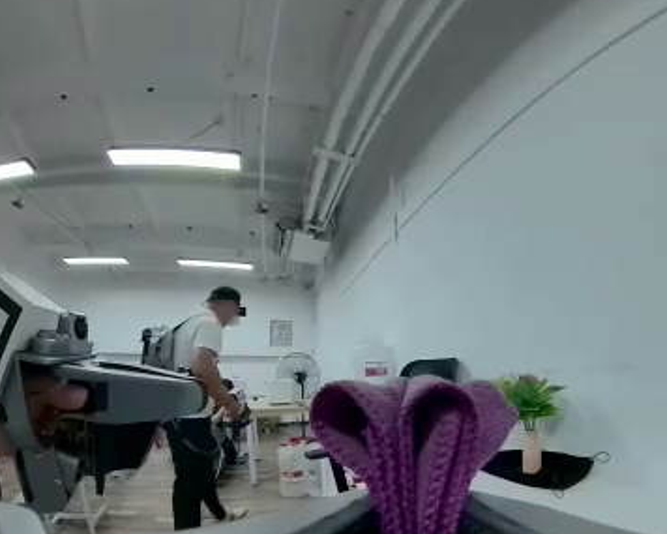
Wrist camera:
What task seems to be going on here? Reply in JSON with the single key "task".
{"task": "holding and moving a purple knitted cloth"}
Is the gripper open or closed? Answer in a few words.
Closed on something purple
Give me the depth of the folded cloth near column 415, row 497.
Roughly 0.06 m.
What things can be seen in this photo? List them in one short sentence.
There is a purple knitted cloth, a man with a backpack, a standing fan, a table, white jugs, a plant in a vase, ceiling lights and pipes.
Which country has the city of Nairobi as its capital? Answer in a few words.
Kenya
